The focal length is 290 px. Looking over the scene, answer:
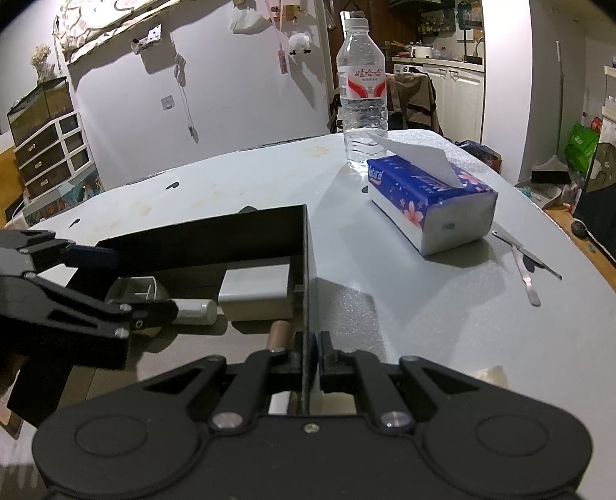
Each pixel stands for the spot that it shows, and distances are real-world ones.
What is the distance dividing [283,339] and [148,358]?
0.369 ft

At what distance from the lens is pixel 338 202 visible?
1.065 feet

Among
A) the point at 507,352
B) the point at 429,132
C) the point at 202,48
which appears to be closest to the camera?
the point at 507,352

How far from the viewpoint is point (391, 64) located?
2372mm

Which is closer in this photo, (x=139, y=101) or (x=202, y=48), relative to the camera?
(x=202, y=48)

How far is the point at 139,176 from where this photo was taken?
108.1 cm

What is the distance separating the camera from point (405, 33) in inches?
87.75

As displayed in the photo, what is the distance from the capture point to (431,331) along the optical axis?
0.592 ft

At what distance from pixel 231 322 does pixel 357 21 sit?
375mm

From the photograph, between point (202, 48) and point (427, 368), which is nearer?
point (427, 368)

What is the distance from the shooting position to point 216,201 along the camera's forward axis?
37.0 cm

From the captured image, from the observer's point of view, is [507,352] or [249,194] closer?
[507,352]

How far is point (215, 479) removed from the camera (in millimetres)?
35

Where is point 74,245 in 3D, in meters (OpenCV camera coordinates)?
(-0.190, -0.017, 0.168)

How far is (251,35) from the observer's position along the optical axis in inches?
31.44

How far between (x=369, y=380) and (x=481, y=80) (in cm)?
194.7

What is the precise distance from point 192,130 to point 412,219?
3.637 feet

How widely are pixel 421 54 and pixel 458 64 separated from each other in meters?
0.681

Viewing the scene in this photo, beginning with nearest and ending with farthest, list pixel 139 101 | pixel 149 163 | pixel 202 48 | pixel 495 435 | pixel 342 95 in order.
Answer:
pixel 495 435, pixel 342 95, pixel 202 48, pixel 139 101, pixel 149 163

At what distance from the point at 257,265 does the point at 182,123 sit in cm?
109.8

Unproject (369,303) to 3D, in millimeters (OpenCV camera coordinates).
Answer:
(40, 27, 207)

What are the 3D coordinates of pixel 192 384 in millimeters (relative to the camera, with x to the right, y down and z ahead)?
(-31, 30, 63)

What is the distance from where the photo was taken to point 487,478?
0.100 ft
